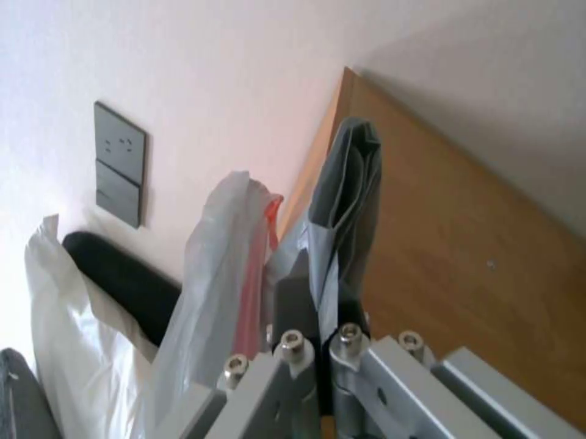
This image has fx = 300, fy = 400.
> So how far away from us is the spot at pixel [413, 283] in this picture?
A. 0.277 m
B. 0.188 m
B
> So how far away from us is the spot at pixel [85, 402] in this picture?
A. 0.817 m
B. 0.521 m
B
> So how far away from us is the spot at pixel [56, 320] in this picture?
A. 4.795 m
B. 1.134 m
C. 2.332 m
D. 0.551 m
D
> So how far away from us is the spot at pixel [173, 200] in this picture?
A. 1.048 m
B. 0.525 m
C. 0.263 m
B
